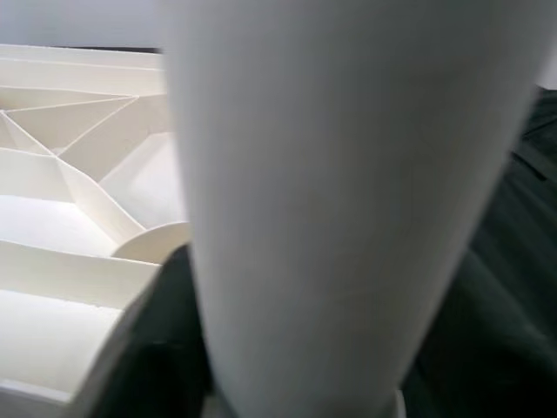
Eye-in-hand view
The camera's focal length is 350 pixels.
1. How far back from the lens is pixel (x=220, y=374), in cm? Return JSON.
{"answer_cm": 6.2}
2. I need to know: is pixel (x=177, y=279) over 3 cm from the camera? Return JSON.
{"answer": true}
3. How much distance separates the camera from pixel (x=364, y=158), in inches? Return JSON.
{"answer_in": 1.9}
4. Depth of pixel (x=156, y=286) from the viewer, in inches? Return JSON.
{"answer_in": 2.5}
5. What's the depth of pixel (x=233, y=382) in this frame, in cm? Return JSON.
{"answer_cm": 6.1}
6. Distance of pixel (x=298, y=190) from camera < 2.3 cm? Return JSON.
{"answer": false}
